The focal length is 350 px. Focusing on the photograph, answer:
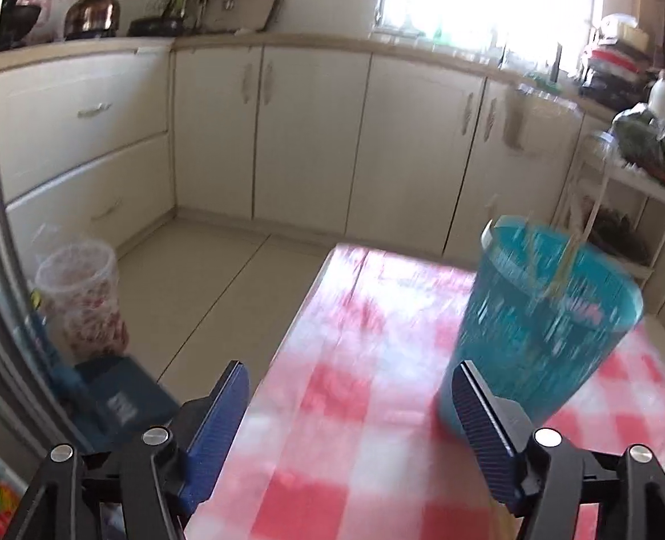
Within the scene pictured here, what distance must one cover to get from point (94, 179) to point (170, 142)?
43.0 cm

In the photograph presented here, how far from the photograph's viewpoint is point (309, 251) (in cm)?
135.3

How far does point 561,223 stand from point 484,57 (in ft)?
2.899

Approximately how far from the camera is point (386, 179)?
3.866 ft

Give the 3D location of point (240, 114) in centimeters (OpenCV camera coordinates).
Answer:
(-33.5, -56.0, 115.2)

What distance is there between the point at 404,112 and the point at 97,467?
1167 mm

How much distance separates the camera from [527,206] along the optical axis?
1094 millimetres

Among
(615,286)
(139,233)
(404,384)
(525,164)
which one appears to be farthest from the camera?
(139,233)

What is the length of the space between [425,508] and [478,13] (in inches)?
72.19

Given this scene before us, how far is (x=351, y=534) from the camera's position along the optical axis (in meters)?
0.184

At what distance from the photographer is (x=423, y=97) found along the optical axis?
39.58 inches

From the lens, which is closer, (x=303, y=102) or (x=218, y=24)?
(x=303, y=102)

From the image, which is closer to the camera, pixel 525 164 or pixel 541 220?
pixel 525 164

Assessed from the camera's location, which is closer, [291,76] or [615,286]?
[615,286]

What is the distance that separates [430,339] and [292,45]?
1.065m

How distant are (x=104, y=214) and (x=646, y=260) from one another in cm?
186.3

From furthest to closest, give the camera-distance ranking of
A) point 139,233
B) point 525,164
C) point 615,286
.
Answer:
1. point 139,233
2. point 525,164
3. point 615,286

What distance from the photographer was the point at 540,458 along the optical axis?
0.062 meters

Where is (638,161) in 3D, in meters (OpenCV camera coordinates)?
(0.886, -0.325, 0.697)

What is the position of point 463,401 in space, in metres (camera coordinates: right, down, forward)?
(0.041, 0.042, 0.101)

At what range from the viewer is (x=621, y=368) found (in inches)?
12.98

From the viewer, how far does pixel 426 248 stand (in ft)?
4.208

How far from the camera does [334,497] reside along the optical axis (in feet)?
0.682
